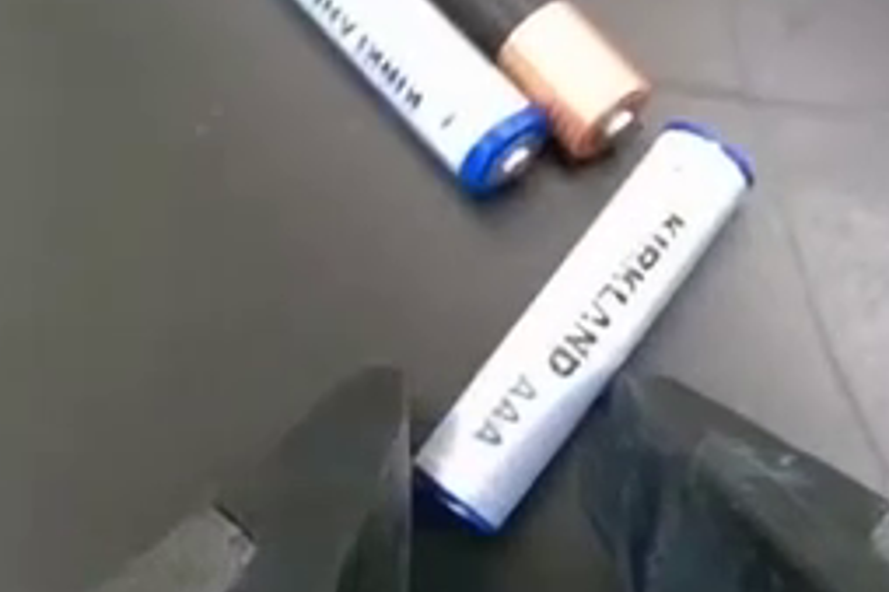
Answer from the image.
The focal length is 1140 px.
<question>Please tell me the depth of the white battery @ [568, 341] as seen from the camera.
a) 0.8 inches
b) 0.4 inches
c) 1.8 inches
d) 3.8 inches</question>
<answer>d</answer>
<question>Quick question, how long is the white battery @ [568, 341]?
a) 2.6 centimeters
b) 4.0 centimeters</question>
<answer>b</answer>
